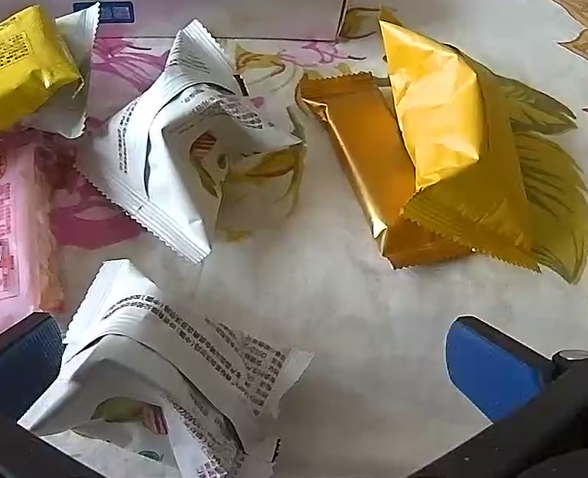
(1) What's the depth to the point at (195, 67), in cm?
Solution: 22.2cm
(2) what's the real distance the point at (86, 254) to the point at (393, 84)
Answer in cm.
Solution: 15.6cm
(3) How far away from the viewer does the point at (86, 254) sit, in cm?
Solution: 22.3cm
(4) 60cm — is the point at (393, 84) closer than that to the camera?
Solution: yes
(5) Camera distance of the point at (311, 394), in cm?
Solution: 20.7cm
